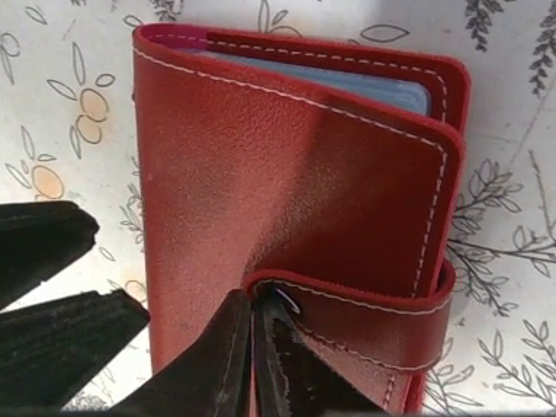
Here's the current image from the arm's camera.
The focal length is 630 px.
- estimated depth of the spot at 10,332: 9.8 centimetres
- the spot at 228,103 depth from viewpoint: 12.8 centimetres
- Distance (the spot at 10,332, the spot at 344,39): 8.3 centimetres
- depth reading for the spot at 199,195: 14.2 centimetres
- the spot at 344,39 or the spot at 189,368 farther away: The spot at 344,39
